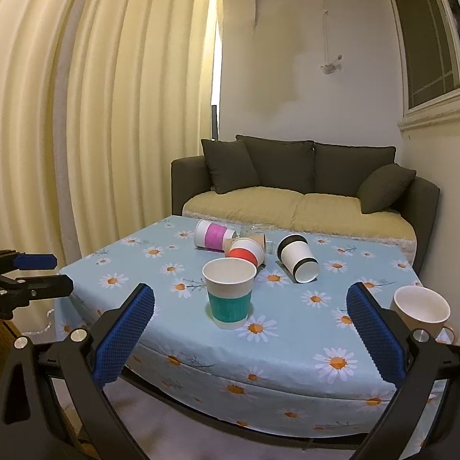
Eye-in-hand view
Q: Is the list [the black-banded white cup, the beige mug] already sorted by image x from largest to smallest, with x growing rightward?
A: No.
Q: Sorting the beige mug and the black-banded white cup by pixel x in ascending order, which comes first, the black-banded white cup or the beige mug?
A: The black-banded white cup.
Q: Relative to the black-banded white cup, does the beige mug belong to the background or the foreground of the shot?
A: The foreground.
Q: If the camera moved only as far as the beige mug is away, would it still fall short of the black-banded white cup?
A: Yes.
